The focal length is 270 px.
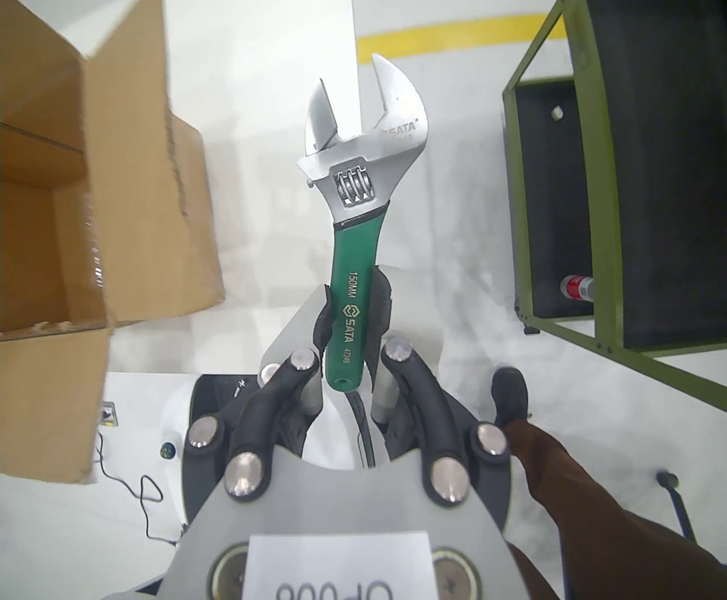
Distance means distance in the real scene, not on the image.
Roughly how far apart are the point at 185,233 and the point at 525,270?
0.835 meters

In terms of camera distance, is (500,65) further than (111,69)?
Yes

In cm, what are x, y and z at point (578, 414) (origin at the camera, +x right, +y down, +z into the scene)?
(75.8, 41.7, 87.0)

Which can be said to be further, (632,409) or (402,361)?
(632,409)

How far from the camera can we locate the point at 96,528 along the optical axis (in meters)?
1.241

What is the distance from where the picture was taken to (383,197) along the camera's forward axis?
0.362 feet

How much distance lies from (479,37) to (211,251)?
44.22 inches

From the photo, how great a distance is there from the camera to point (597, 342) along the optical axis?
1.552ft

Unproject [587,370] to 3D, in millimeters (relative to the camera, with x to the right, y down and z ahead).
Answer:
(775, 263, 859)

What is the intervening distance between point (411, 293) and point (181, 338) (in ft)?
1.348

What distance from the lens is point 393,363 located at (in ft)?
0.272

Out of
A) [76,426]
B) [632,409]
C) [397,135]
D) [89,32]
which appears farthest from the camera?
[632,409]

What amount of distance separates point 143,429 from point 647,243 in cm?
174.6

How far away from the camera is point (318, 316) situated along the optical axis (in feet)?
0.353

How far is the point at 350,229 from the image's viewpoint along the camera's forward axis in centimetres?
11.4

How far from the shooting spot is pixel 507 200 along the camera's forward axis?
34.28 inches

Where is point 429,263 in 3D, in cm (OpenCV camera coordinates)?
(25.3, -9.0, 92.1)

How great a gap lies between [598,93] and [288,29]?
0.490 meters

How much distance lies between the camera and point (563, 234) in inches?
29.30

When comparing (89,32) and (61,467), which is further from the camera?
(89,32)

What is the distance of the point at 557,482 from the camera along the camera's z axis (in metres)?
0.544

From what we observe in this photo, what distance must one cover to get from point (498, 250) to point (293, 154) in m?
0.772

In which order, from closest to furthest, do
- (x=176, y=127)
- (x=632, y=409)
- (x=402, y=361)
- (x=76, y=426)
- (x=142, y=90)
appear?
(x=402, y=361), (x=142, y=90), (x=76, y=426), (x=176, y=127), (x=632, y=409)
